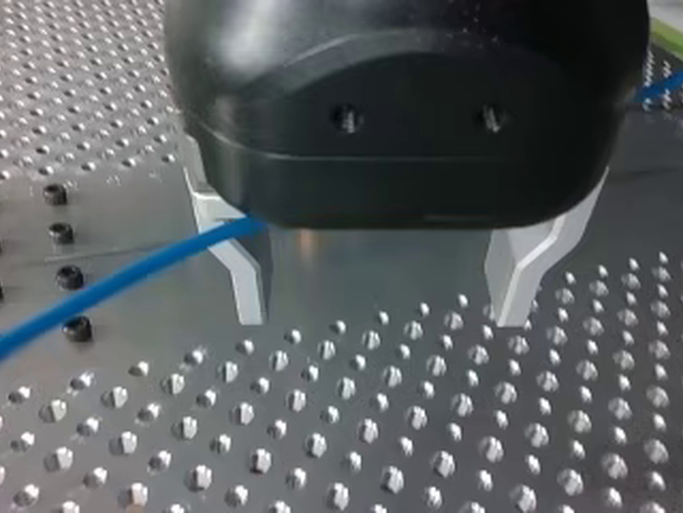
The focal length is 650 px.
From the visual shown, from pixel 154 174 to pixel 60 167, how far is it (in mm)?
46

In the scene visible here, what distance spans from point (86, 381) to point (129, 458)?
37mm

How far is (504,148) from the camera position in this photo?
0.269ft

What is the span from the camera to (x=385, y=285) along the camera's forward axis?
0.955 ft

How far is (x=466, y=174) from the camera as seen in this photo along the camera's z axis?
8.5cm

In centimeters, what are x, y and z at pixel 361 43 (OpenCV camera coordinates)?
(0.2, -2.3, 7.2)

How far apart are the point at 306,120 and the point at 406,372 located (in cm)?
18.8

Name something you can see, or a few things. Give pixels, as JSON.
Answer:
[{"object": "thin blue cable", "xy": [54, 315]}]

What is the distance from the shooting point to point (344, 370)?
25.0cm

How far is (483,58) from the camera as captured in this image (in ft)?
0.24

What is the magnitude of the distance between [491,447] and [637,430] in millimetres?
60

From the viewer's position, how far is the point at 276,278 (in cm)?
28.5

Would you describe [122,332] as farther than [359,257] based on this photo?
No

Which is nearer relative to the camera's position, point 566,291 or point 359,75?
point 359,75

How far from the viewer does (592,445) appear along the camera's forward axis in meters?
0.24

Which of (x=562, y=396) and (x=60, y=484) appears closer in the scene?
(x=60, y=484)

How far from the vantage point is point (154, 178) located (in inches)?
13.04

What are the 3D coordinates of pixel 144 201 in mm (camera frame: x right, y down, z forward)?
(-96, -26, 316)
